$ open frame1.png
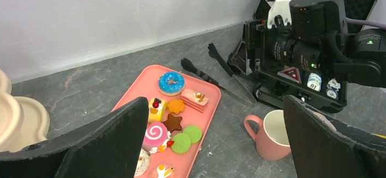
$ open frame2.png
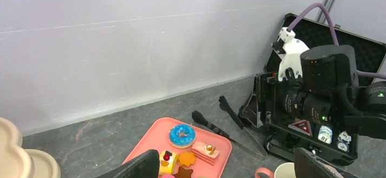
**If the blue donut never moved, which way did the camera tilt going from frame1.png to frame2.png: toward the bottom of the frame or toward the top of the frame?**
toward the top of the frame

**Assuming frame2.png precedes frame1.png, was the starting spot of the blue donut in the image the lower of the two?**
yes

